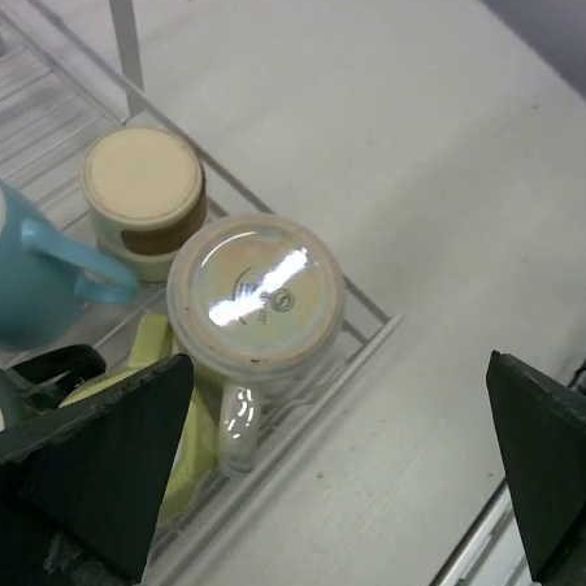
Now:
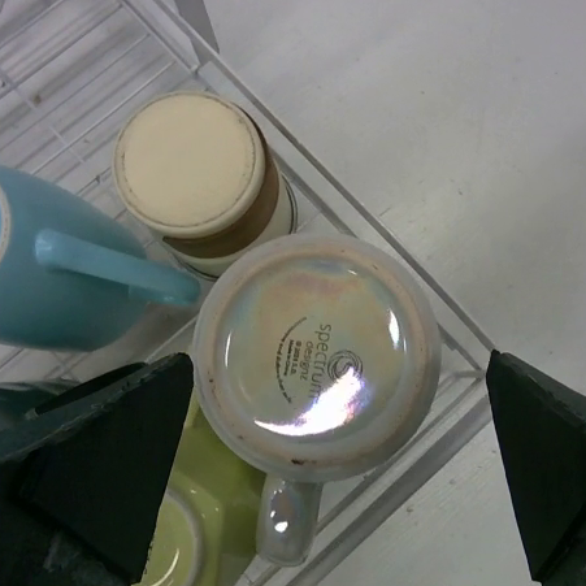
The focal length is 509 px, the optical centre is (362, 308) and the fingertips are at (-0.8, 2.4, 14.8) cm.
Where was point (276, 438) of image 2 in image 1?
[237, 346]
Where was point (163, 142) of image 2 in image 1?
[124, 160]
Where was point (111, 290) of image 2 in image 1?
[64, 282]
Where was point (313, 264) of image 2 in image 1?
[254, 231]
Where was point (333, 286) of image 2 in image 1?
[269, 246]
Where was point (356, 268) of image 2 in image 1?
[285, 233]
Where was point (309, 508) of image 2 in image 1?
[261, 409]
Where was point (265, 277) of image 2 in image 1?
[221, 240]
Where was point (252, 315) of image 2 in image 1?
[213, 265]
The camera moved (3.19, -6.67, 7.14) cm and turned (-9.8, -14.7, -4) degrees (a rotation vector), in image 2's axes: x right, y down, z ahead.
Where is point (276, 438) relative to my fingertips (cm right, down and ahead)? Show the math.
Match in image 1: (237, 346)
Lens distortion: small
Without the rotation = (237, 346) rotated by (9.8, 14.7, 4) degrees = (371, 254)
Shift in y = 254 - 438 = -184 px
Pixels from centre = 254 - 308 = -54 px
Depth = (focal length * move down - pixels from centre * move ahead) / shift = (509 * (-6.67) - (-54) * 7.14) / (-184) = (-3395.03 - (-385.56)) / (-184) = -3009.47 / (-184) = 16.4 cm
Right of the camera = (x - centre x) * depth / focal length = (276 - 362) * 16.4 / 509 = -2.8 cm
Down from the camera = (y - centre y) * depth / focal length = (438 - 308) * 16.4 / 509 = 4.2 cm
Offset = (right, down, depth) - fingertips = (-2.8, 4.2, 16.4) - (-0.8, 2.4, 14.8) = (-2.0, 1.8, 1.6) cm
Is that point where the fingertips would close? no
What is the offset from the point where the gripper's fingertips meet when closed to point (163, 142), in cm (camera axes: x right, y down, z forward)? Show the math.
Match in image 1: (124, 160)
Lens distortion: small
Without the rotation = (124, 160) rotated by (9.8, 14.7, 4) degrees = (272, 64)
Shift in x = 272 - 163 = 109 px
Pixels from centre = 272 - 362 = -90 px
Depth = (focal length * move right - pixels from centre * move ahead) / shift = (509 * 3.19 - (-90) * 7.14) / 109 = (1623.71 - (-642.6)) / 109 = 2266.31 / 109 = 20.8 cm
Right of the camera = (x - centre x) * depth / focal length = (163 - 362) * 20.8 / 509 = -8.1 cm
Down from the camera = (y - centre y) * depth / focal length = (142 - 308) * 20.8 / 509 = -6.8 cm
Offset = (right, down, depth) - fingertips = (-8.1, -6.8, 20.8) - (-0.8, 2.4, 14.8) = (-7.3, -9.2, 6.0) cm
Is that point where the fingertips would close? no
